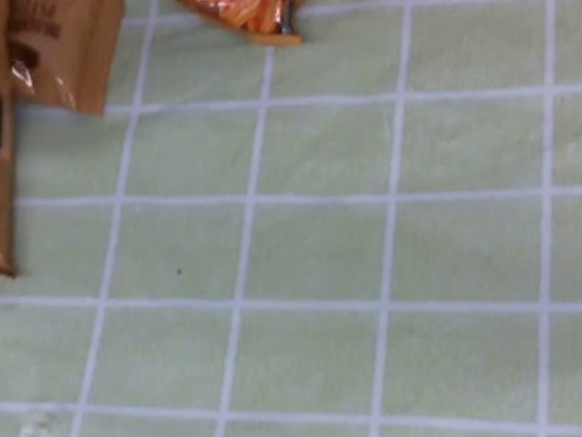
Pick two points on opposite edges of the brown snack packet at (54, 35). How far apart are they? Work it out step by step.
Physical span ≈ 4.0 cm
Edges: (9, 33), (117, 39)
Apparent span = √((117 - 9)² + (39 - 33)²) = 108 px
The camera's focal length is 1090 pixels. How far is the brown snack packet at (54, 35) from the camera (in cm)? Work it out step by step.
Distance from the camera = focal length · physical span / apparent span = 1090 · 4.0 / 108 = 40.4 cm
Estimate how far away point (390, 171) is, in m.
0.37
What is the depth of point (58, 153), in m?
0.40
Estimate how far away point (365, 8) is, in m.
0.39
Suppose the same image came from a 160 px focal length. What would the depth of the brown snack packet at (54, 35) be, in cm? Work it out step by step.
Distance from the camera = focal length · physical span / apparent span = 160 · 4.0 / 108 = 5.9 cm
